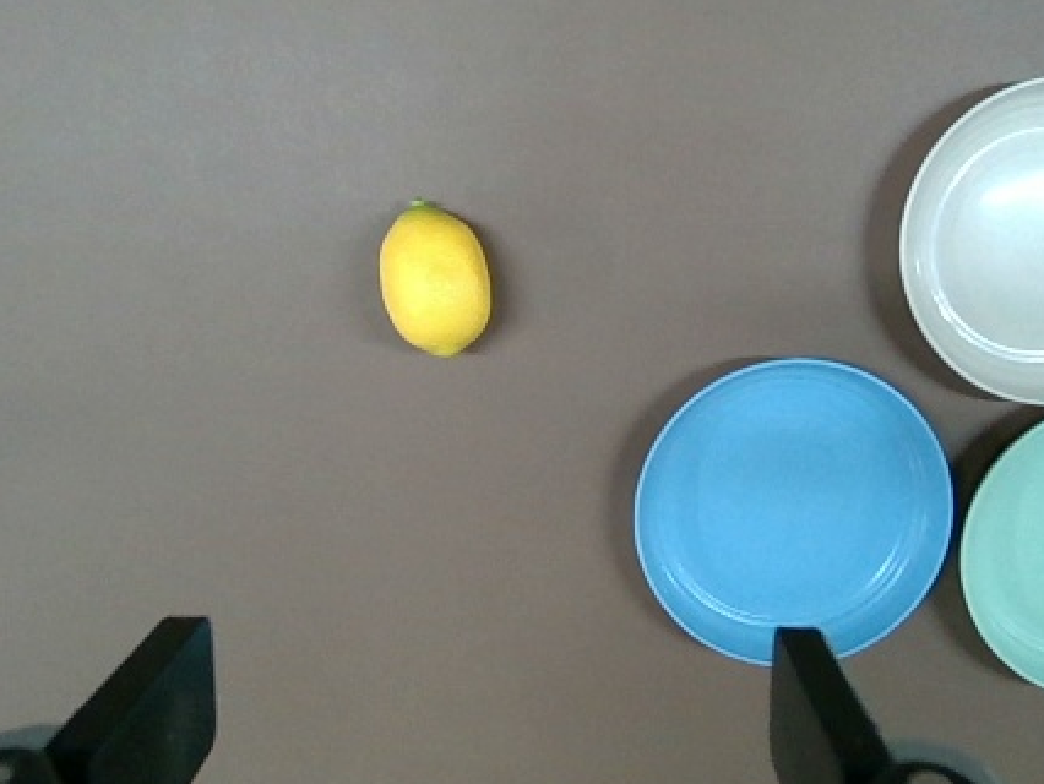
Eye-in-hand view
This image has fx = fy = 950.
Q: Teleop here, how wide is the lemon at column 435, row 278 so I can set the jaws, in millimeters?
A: 61 millimeters
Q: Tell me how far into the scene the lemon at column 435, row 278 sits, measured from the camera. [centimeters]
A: 52.7 centimeters
